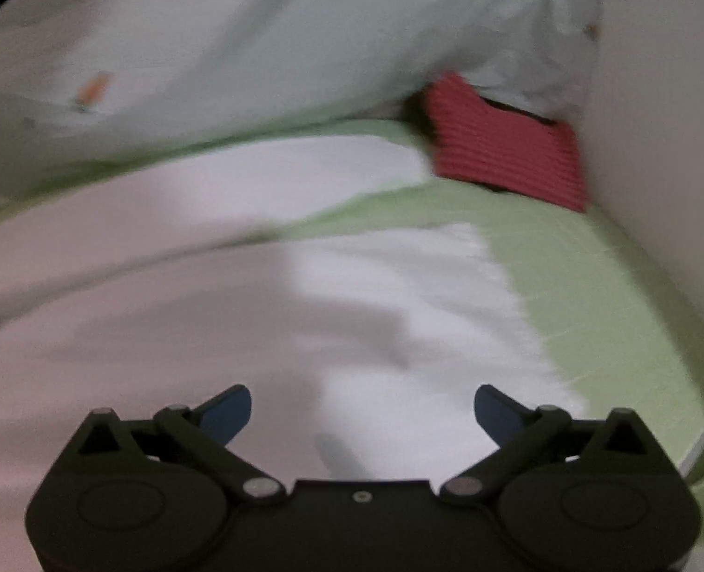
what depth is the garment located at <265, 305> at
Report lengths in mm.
270 millimetres
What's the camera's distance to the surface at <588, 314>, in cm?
30.7 centimetres
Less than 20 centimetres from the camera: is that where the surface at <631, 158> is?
no
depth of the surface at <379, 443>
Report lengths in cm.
20.2 centimetres
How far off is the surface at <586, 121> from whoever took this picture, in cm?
45.1 centimetres
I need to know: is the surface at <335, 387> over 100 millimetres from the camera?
yes
